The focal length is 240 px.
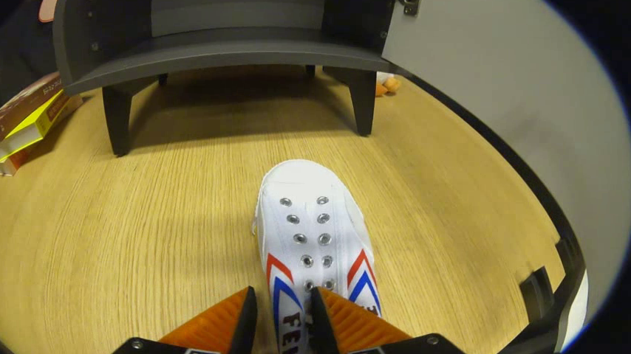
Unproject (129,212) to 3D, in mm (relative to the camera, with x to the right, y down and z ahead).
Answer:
(-167, 35, 170)

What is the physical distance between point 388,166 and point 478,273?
17.6 cm

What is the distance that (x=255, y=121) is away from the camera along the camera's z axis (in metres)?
0.312

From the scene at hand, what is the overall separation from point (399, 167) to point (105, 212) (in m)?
0.328

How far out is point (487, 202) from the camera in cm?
27.4

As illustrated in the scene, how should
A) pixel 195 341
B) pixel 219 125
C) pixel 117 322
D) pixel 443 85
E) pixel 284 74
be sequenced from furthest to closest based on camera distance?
pixel 284 74 → pixel 219 125 → pixel 443 85 → pixel 117 322 → pixel 195 341

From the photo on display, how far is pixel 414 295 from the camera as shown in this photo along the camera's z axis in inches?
6.38

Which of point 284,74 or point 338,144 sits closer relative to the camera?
point 338,144

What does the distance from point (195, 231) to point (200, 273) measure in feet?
0.139

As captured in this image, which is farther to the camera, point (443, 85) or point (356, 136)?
point (356, 136)

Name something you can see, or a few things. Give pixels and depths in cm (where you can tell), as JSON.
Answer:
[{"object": "small orange toy", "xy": [388, 84], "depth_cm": 45.4}, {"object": "dark grey shoe cabinet", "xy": [227, 48]}, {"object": "white canvas shoe", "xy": [312, 228]}]

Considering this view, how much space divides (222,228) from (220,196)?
0.126ft

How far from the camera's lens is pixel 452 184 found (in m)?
0.285

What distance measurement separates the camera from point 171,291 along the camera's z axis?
130 millimetres

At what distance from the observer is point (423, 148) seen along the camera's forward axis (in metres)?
0.338

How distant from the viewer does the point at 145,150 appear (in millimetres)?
236

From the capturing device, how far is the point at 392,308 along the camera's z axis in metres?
0.151

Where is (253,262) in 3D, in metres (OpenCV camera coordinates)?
(-0.044, 0.073, 0.164)
